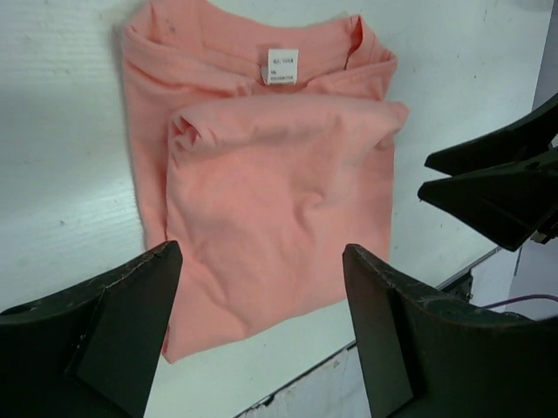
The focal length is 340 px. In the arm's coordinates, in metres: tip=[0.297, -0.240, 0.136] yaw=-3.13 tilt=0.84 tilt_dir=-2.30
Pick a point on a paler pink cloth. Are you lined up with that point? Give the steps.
Paler pink cloth: at (262, 176)
Where the gripper would land if lowered straight down: (176, 203)
Gap right in the picture ≈ 0.064 m
Gap up in the picture ≈ 0.011 m
Picture right, in the arm's axes = (cos(yaw), sin(yaw)) = (cos(-3.13), sin(-3.13)) = (-1.000, -0.012)
Picture up, in the arm's axes = (-sin(yaw), cos(yaw)) = (0.012, -1.000)
Move = gap right * picture right + gap up * picture up = 0.064 * (-1.000, -0.012) + 0.011 * (0.012, -1.000) = (-0.064, -0.012) m
Goal = tip + move = (0.297, -0.240) + (-0.064, -0.012) = (0.233, -0.252) m
Distance to move = sqrt((-0.064)^2 + (-0.012)^2) = 0.065 m
Lined up (within 0.02 m)? 0.065 >= 0.02, so no
